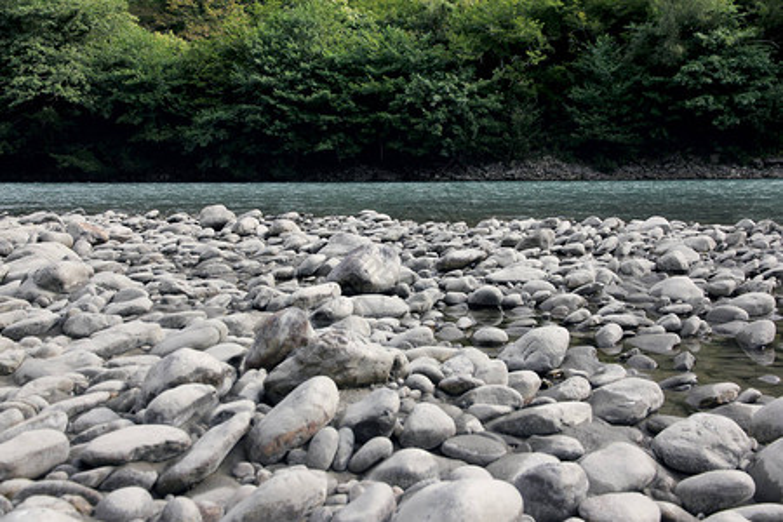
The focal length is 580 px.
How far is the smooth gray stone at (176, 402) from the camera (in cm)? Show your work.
Endpoints: (143, 414), (218, 397)
True size: about 22.0 cm
Apparent size = sqrt((218 - 143)^2 + (414 - 397)^2) = 77 px
Distance = focal length * true size / apparent size = 580 * 22.0 / 77 = 165.7 cm
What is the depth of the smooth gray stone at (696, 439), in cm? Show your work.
Endpoints: (653, 451), (751, 439)
True size: about 25.8 cm
Apparent size = sqrt((751 - 653)^2 + (451 - 439)^2) = 99 px
Distance = focal length * true size / apparent size = 580 * 25.8 / 99 = 151.2 cm
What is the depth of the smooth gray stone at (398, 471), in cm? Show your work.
Endpoints: (368, 480), (434, 455)
True size: about 17.5 cm
Apparent size = sqrt((434 - 368)^2 + (480 - 455)^2) = 71 px
Distance = focal length * true size / apparent size = 580 * 17.5 / 71 = 143.0 cm
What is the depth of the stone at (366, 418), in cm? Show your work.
Endpoints: (341, 415), (398, 415)
True size: about 16.0 cm
Apparent size = 398 - 341 = 57 px
Distance = focal length * true size / apparent size = 580 * 16.0 / 57 = 162.8 cm
